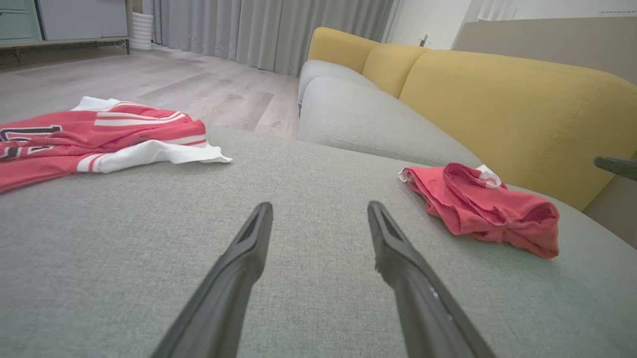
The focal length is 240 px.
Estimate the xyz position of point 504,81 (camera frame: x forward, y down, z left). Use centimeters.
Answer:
(81.3, -37.5, -63.7)

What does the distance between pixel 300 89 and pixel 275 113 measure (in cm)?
31.0

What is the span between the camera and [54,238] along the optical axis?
0.170 m

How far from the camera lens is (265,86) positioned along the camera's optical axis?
8.167 feet

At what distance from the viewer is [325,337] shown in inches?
6.39

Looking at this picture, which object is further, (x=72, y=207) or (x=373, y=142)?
(x=373, y=142)

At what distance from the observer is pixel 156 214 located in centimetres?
20.9

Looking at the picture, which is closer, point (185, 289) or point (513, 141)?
point (185, 289)

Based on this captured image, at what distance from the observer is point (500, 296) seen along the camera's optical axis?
222mm

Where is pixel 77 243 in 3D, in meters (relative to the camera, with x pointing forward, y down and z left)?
(0.171, 0.039, 0.178)

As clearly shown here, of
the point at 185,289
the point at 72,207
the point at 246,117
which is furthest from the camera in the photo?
the point at 246,117

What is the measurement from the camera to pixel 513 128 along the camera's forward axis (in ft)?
2.428

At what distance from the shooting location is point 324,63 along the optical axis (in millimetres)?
2296

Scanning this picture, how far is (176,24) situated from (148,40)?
707 millimetres

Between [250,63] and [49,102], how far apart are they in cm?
266.0

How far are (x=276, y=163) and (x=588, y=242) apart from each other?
1.654 ft

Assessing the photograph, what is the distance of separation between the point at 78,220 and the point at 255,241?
20.0 centimetres

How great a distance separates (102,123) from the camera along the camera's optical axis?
251 mm

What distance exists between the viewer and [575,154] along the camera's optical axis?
2.054 feet

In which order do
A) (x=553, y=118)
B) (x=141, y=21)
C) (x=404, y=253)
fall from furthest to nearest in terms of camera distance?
1. (x=141, y=21)
2. (x=553, y=118)
3. (x=404, y=253)

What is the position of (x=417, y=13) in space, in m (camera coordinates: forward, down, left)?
(2.328, -1.742, -0.962)

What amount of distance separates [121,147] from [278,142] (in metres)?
0.213
